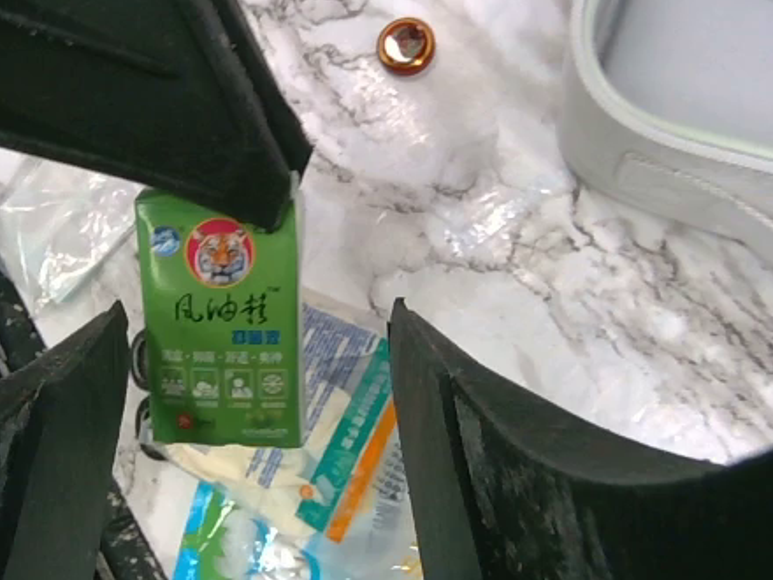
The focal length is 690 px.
Q: If I wanted my jaws lined up with the green box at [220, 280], how far would I slide sideways in centimeters?
A: left 0.8
Q: how far is the green box in front of gripper along the direction its pointing
Measure in centimeters.
A: 0.8
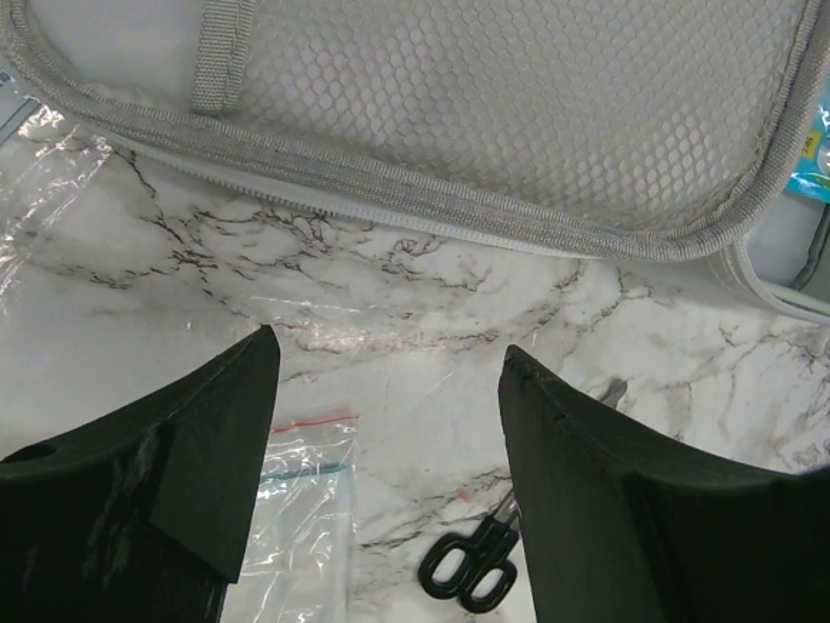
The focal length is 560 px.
Q: If I wanted my jaws lined up with the scissors, how far would I slide sideways in centimeters?
A: right 4.7
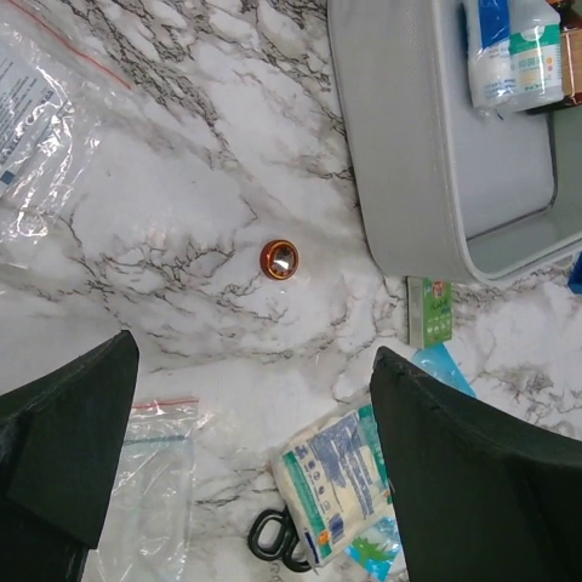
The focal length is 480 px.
Q: If I wanted my jaws lined up with the white-capped plastic bottle at [535, 41], how far would I slide sideways in centimeters?
A: right 20.9
